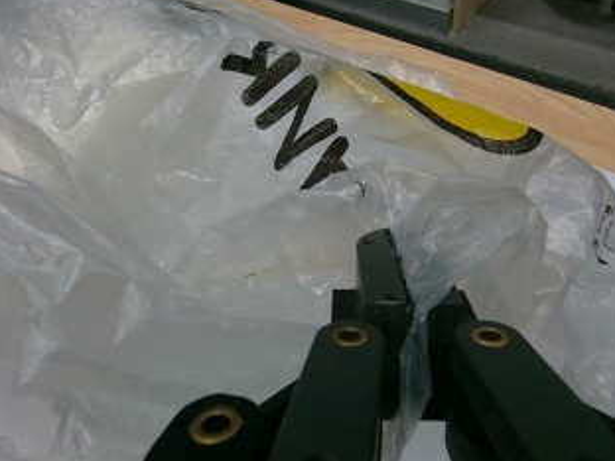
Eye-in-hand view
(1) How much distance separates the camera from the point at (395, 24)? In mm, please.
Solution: 1488 millimeters
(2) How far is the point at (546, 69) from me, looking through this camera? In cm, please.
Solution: 124.8 centimeters
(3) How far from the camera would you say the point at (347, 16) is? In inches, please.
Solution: 61.6 inches
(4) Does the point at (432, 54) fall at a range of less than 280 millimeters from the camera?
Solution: no
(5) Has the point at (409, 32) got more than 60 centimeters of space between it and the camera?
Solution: yes
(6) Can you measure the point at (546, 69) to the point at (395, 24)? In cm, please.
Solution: 54.3 centimeters
